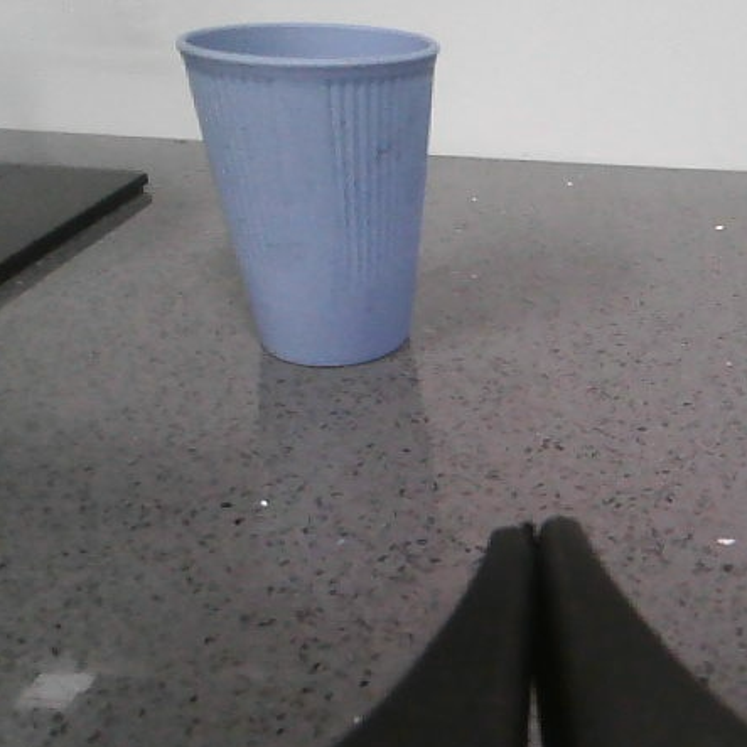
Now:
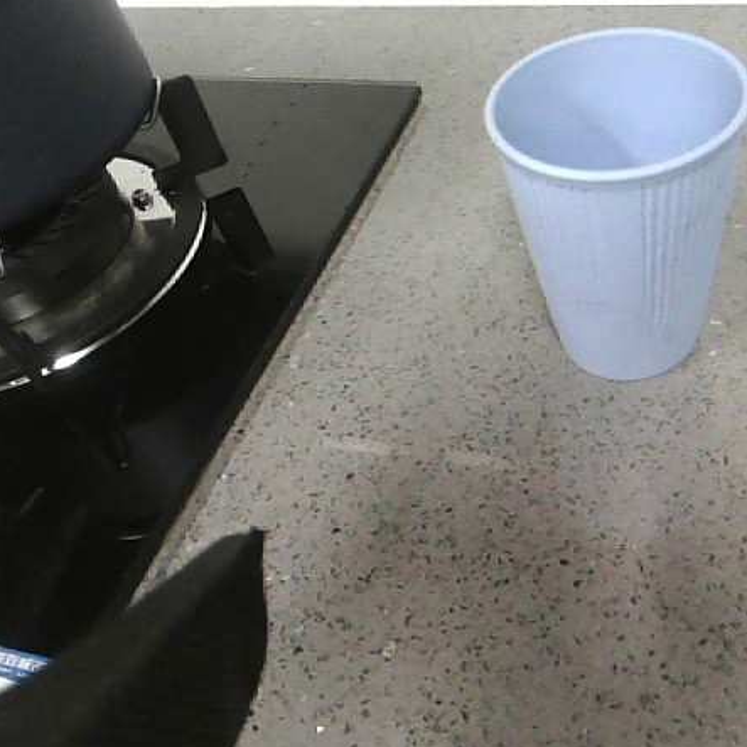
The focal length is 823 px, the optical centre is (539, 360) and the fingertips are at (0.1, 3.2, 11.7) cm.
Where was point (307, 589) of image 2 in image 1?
out of view
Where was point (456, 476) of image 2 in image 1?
[105, 441]
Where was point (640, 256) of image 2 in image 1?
[331, 179]
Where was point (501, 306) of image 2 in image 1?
[198, 317]
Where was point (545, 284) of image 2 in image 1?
[237, 231]
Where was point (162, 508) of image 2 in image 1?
out of view
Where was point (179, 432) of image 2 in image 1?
out of view
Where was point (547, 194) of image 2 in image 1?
[230, 94]
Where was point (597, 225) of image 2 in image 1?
[284, 129]
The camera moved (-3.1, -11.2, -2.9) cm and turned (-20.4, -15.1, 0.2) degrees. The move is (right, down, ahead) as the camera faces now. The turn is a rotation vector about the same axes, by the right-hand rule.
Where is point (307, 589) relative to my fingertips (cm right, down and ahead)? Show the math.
Match in image 1: out of view, so can't triangulate
Depth ≈ 27.6 cm
Right of the camera = (x - centre x) × depth / focal length = (307 - 539) × 27.6 / 823 = -7.8 cm
Down from the camera = (y - centre y) × depth / focal length = (589 - 360) × 27.6 / 823 = 7.7 cm
From the fingertips = (right, down, depth) - fingertips = (-7.8, 7.7, 27.6) - (0.1, 3.2, 11.7) = (-7.9, 4.5, 15.9) cm
Between the fingers? no
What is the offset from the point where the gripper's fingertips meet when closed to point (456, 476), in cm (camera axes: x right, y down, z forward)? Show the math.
Match in image 1: (105, 441)
Lens distortion: small
Without the rotation = (105, 441) rotated by (20.4, 15.1, -0.2) degrees = (347, 149)
Shift in y = 149 - 476 = -327 px
Pixels from centre = 149 - 360 = -211 px
Depth = (focal length × move down - pixels from centre × move ahead) / shift = (823 × (-11.2) - (-211) × (-2.9)) / (-327) = (-9217.6 - 611.9) / (-327) = -9829.5 / (-327) = 30.1 cm
Right of the camera = (x - centre x) × depth / focal length = (456 - 539) × 30.1 / 823 = -3.0 cm
Down from the camera = (y - centre y) × depth / focal length = (476 - 360) × 30.1 / 823 = 4.2 cm
From the fingertips = (right, down, depth) - fingertips = (-3.0, 4.2, 30.1) - (0.1, 3.2, 11.7) = (-3.1, 1.0, 18.4) cm
Between the fingers? no
